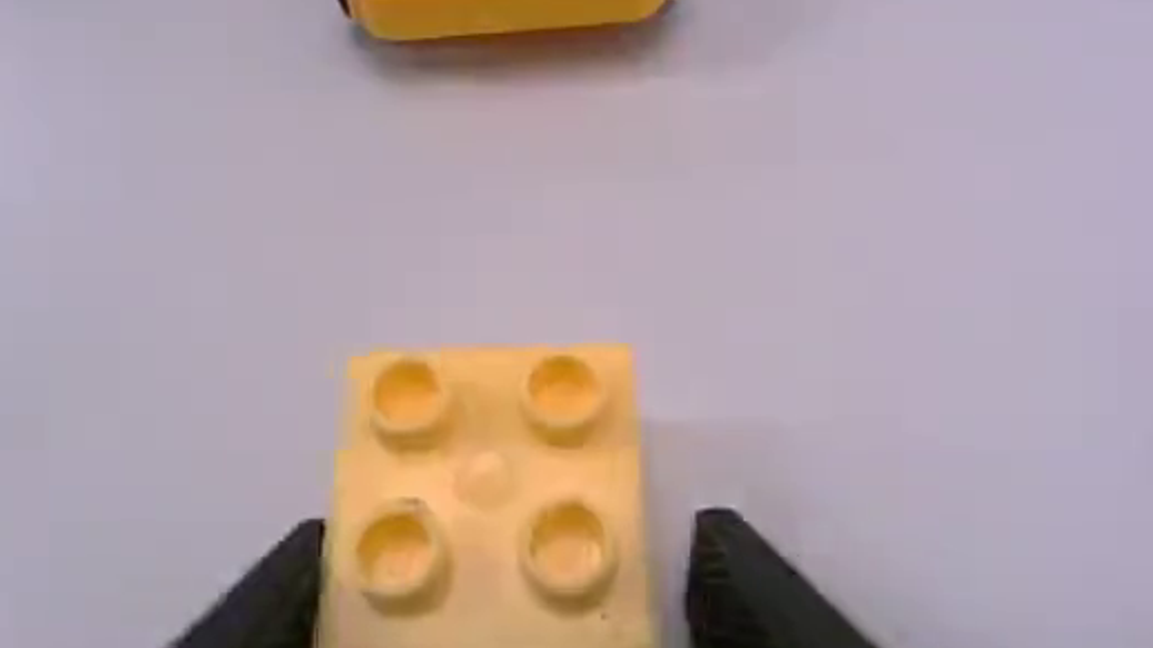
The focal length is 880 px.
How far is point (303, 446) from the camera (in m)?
0.116
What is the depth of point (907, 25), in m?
0.159
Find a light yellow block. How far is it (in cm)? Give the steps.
Pixel: (484, 642)
Edge pixels: (326, 557), (644, 557)
Span in pixels = 644 − 326 = 318 px
Real span ≈ 3.1 cm
Distance from the camera = focal length × real span / span in pixels = 880 × 3.1 / 318 = 8.6 cm
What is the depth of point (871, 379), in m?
0.117
